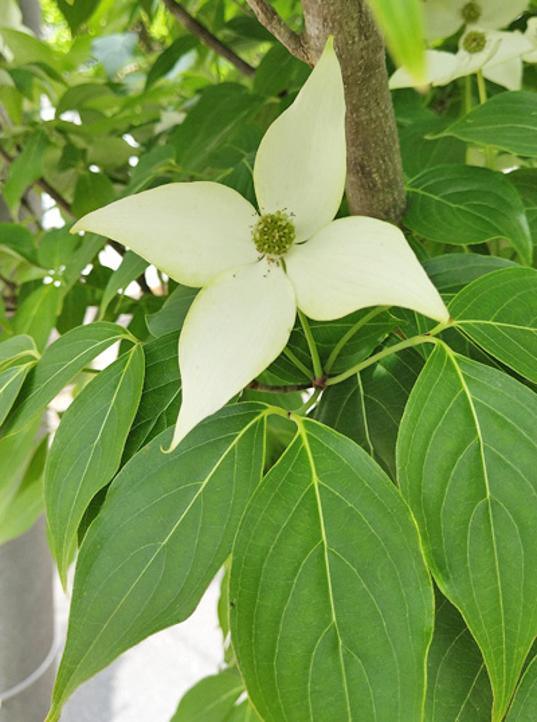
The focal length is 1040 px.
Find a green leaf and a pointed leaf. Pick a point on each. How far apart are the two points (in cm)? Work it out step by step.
Green leaf: pixel (160, 541), depth ≈ 24.2 cm
Pointed leaf: pixel (90, 448), depth ≈ 26.5 cm
Gap across the image ≈ 2.8 cm
Depth gap = 26.5 − 24.2 = 2.3 cm
Total distance = √(gap across the image² + depth gap²) = √(2.8² + 2.3²) = 3.6 cm
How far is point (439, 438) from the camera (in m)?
0.239
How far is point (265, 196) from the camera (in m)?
0.253
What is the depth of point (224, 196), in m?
0.249
